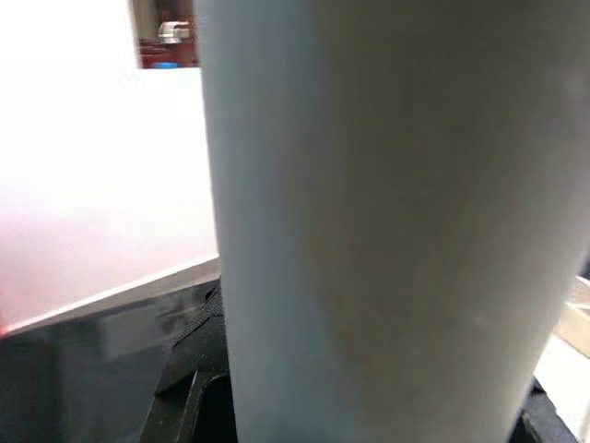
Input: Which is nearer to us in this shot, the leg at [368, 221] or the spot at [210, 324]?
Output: the leg at [368, 221]
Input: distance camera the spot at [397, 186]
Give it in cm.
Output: 4.1 centimetres
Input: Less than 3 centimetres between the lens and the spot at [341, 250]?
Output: no
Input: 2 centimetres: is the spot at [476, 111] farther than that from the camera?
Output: yes
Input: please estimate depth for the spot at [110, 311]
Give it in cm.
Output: 34.2 centimetres
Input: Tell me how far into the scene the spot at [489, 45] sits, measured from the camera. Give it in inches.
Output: 1.5 inches
